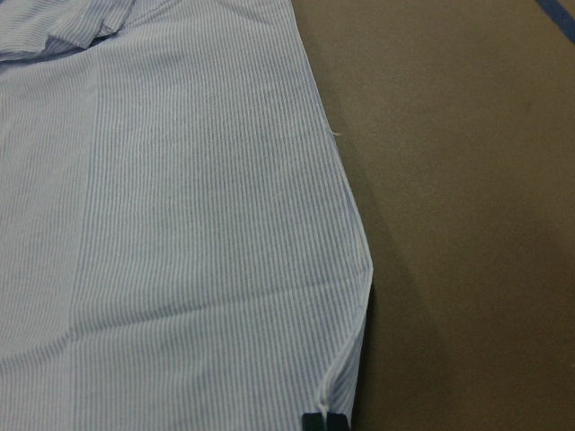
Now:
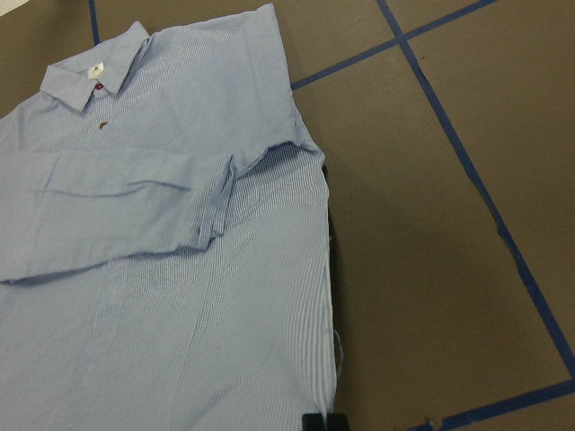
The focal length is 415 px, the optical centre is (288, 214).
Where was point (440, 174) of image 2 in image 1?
[516, 40]
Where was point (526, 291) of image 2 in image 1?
out of view
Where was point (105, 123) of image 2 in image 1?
out of view
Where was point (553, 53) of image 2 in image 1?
out of view
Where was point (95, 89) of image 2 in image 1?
out of view
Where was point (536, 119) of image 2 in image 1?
out of view
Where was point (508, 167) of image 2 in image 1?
out of view
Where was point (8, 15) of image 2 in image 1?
out of view
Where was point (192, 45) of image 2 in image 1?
out of view
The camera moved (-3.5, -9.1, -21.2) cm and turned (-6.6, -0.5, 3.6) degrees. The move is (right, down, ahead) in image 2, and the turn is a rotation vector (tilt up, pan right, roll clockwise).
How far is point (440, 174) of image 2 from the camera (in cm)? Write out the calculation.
In image 1: (516, 40)
Lens distortion: small
With the camera's turn undone = (516, 40) rotated by (6.6, 0.5, -3.6) degrees = (521, -36)
Disparity in y = -36 - 174 = -210 px
Pixels from centre = -36 - 214 = -250 px
Depth = (focal length * move down - pixels from centre * move ahead) / disparity = (415 * (-9.1) - (-250) * (-21.2)) / (-210) = (-3776.5 - 5300) / (-210) = -9076.5 / (-210) = 43.2 cm
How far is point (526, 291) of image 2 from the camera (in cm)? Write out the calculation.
In image 1: out of view, so can't triangulate
Estimated depth ~ 37.5 cm
